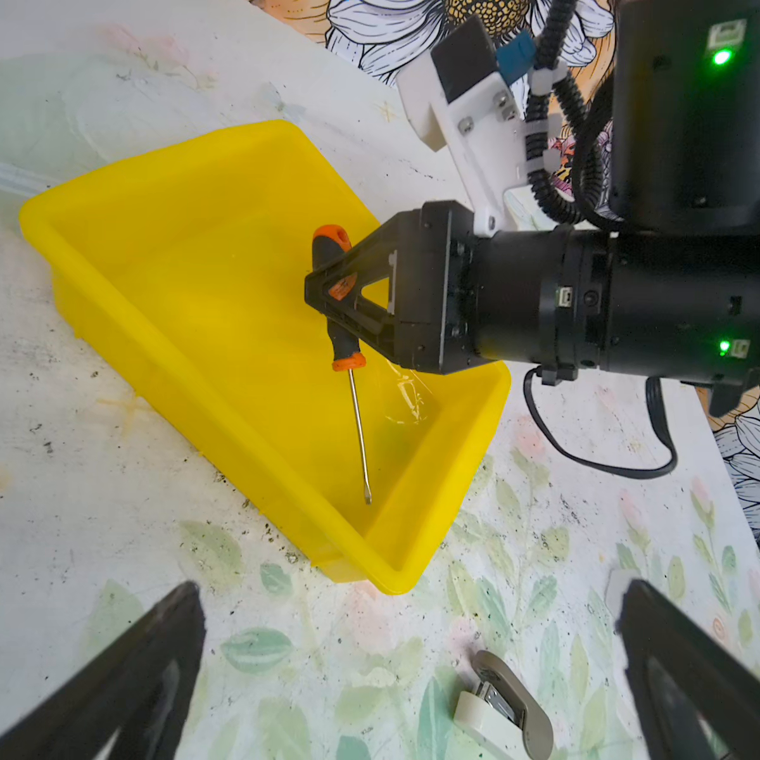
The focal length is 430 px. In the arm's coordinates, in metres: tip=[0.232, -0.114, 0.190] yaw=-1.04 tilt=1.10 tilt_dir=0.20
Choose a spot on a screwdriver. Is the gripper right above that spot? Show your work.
Screwdriver: at (330, 241)
Spot straight below the gripper: (225, 632)
Gap right in the picture ≈ -0.002 m
Gap up in the picture ≈ 0.178 m
Picture right, in the arm's axes = (cos(yaw), sin(yaw)) = (cos(-1.04), sin(-1.04)) = (0.506, -0.862)
Picture up, in the arm's axes = (-sin(yaw), cos(yaw)) = (0.862, 0.506)
Move = gap right * picture right + gap up * picture up = -0.002 * (0.506, -0.862) + 0.178 * (0.862, 0.506) = (0.152, 0.092) m
Target = tip + move = (0.232, -0.114) + (0.152, 0.092) = (0.384, -0.022) m
Distance to move = sqrt(0.152^2 + 0.092^2) = 0.178 m
Lined up (within 0.02 m)? 0.178 >= 0.02, so no
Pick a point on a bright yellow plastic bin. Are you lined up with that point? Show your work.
Bright yellow plastic bin: at (174, 241)
Spot straight below the gripper: (225, 632)
Gap right in the picture ≈ -0.079 m
Gap up in the picture ≈ 0.203 m
Picture right, in the arm's axes = (cos(yaw), sin(yaw)) = (cos(-1.04), sin(-1.04)) = (0.506, -0.862)
Picture up, in the arm's axes = (-sin(yaw), cos(yaw)) = (0.862, 0.506)
Move = gap right * picture right + gap up * picture up = -0.079 * (0.506, -0.862) + 0.203 * (0.862, 0.506) = (0.135, 0.171) m
Target = tip + move = (0.232, -0.114) + (0.135, 0.171) = (0.367, 0.057) m
Distance to move = sqrt(0.135^2 + 0.171^2) = 0.218 m
Lined up (within 0.02 m)? 0.218 >= 0.02, so no
